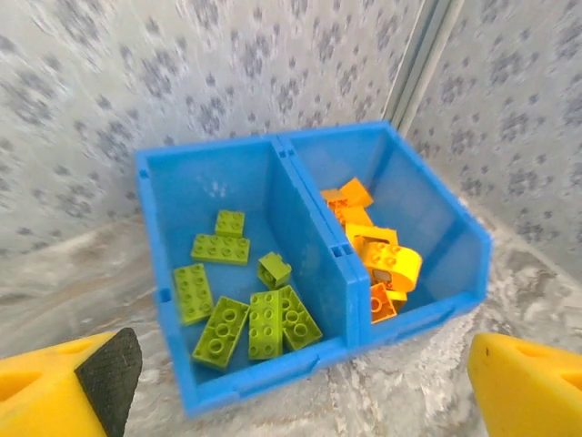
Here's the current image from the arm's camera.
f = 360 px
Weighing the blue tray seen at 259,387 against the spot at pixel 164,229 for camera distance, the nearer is the blue tray seen at 259,387.
